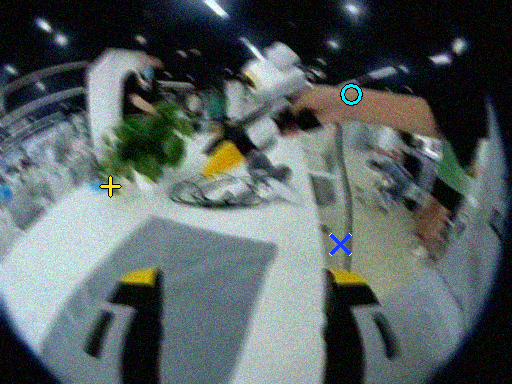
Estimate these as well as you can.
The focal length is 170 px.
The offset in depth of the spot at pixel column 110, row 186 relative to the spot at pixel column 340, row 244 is -954 mm.
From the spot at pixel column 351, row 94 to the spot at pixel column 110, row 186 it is 654 mm.
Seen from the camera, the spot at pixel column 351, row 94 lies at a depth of 169 mm.
